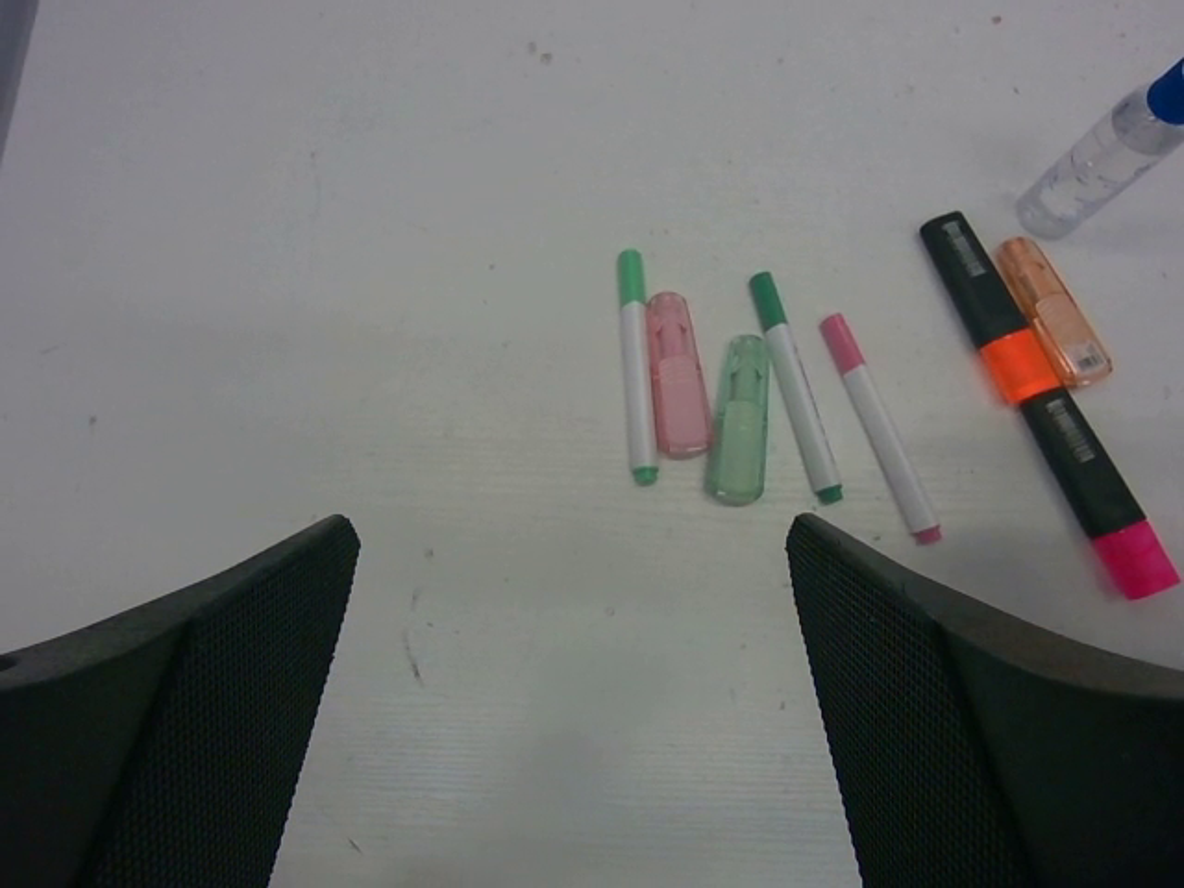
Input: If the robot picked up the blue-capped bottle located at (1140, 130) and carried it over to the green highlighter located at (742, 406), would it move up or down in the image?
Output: down
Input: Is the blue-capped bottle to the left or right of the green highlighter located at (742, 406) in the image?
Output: right
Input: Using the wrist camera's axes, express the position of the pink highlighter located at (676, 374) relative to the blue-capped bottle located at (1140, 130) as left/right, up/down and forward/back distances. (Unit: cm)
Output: left by 19.4, then down by 9.9, then forward by 5.3
